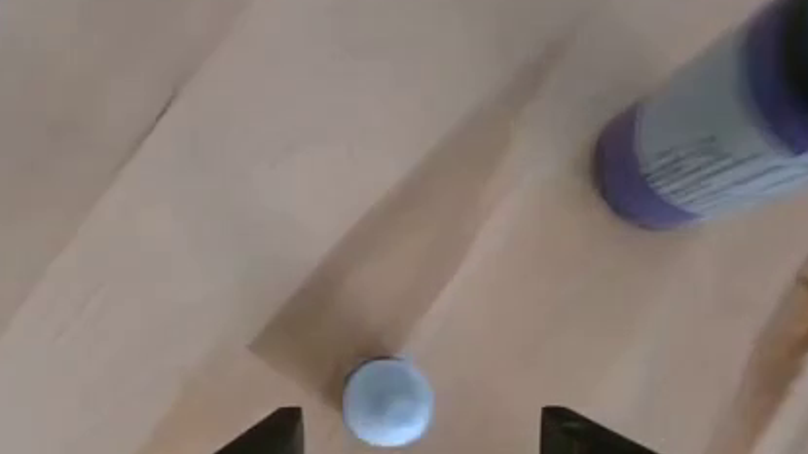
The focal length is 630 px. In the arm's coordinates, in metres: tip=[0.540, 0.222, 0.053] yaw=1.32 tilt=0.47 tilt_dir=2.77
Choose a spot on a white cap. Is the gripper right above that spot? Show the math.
White cap: pixel (386, 400)
Going straight down, the gripper lands at: (405, 424)
Gap right in the picture ≈ -0.003 m
Gap up in the picture ≈ 0.005 m
Picture right, in the arm's axes = (cos(yaw), sin(yaw)) = (cos(1.32), sin(1.32)) = (0.248, 0.969)
Picture up, in the arm's axes = (-sin(yaw), cos(yaw)) = (-0.969, 0.248)
Move = gap right × picture right + gap up × picture up = -0.003 × (0.248, 0.969) + 0.005 × (-0.969, 0.248) = (-0.006, -0.002) m
New position = tip + move = (0.540, 0.222) + (-0.006, -0.002) = (0.534, 0.220) m
Length of the move = √((-0.006)² + (-0.002)²) = 0.006 m
Lined up (within 0.02 m)? 0.006 < 0.02, so yes
